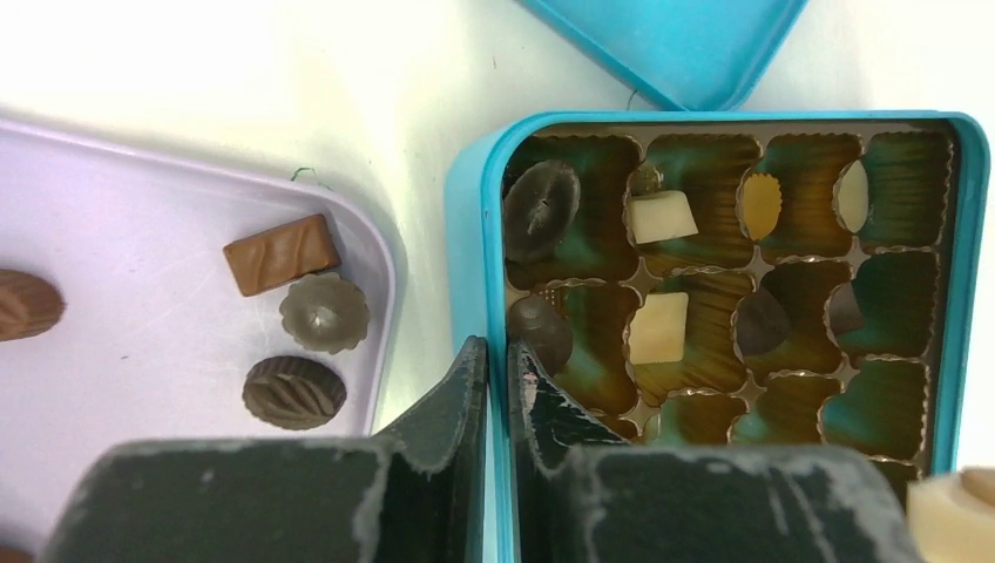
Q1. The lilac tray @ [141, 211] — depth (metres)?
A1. 0.18

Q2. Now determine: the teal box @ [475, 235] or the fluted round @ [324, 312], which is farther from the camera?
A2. fluted round

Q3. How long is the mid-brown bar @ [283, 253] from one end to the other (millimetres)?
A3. 36

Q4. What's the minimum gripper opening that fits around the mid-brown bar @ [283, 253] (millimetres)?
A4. 19

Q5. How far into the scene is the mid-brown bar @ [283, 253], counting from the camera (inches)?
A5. 7

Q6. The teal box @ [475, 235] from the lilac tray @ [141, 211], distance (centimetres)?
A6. 12

